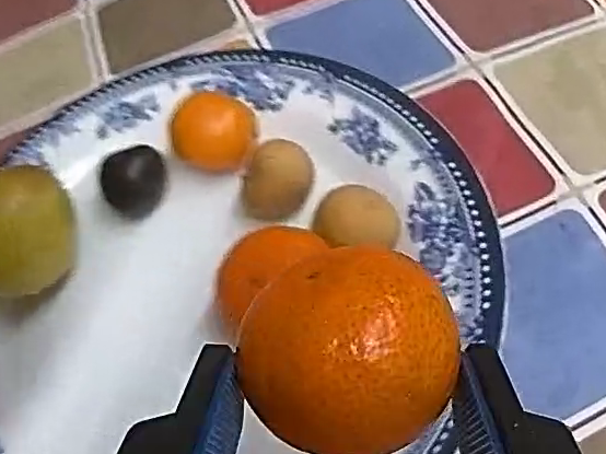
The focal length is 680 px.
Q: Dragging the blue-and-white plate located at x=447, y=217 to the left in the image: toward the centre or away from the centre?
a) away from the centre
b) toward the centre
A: b
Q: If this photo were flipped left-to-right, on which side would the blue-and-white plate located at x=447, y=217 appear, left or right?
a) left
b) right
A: a
